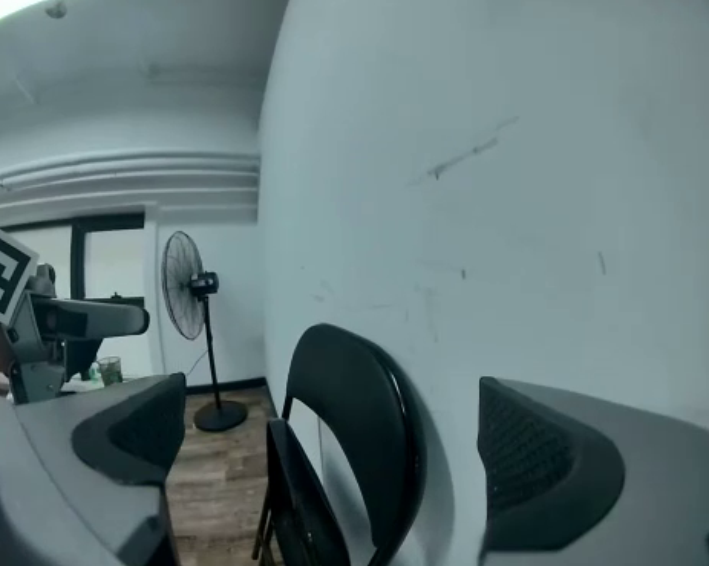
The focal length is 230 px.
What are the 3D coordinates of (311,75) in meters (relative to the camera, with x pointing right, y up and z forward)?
(-0.102, 0.568, 0.488)

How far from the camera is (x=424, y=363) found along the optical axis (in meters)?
0.24

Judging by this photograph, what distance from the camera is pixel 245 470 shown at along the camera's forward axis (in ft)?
3.21

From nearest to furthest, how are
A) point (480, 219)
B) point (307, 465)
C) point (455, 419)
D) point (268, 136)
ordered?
point (480, 219), point (455, 419), point (307, 465), point (268, 136)

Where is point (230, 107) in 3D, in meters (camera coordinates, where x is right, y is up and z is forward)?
(-1.172, 1.719, 1.699)

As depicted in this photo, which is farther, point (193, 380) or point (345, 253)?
point (193, 380)

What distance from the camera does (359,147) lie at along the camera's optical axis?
12.87 inches

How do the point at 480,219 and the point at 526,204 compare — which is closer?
the point at 526,204

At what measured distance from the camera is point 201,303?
144.1 cm

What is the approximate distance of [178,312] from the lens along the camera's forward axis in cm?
122.9

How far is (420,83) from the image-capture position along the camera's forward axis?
0.20 metres

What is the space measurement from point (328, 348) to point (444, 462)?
242mm

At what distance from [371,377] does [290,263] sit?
1.961ft

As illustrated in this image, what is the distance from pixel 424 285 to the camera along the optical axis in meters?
0.24

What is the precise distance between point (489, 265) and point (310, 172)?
0.51m

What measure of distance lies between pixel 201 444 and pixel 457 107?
1846mm

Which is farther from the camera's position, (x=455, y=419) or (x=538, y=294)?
(x=455, y=419)

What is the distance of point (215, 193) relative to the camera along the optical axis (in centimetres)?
180.9

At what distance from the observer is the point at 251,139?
181.1cm

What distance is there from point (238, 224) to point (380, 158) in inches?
79.08

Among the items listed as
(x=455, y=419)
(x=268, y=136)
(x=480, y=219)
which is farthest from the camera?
(x=268, y=136)

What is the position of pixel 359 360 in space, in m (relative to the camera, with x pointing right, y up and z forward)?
(0.007, -0.104, 0.304)

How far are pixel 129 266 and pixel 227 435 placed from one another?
1.78 m
